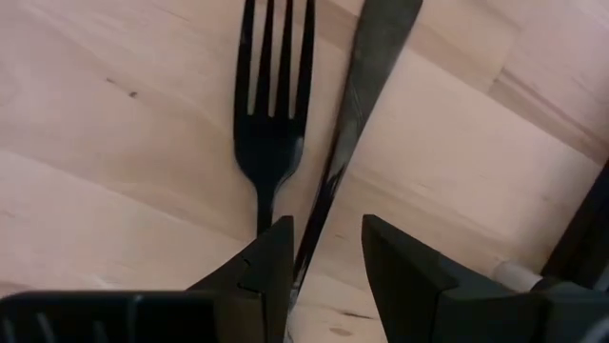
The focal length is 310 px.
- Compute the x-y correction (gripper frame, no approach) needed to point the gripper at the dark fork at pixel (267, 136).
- left: 0.022 meters, up: 0.030 meters
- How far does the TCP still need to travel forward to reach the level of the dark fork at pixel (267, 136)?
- 0.010 meters
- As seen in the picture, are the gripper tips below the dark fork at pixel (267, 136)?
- yes
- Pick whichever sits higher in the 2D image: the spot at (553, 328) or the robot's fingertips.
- the robot's fingertips
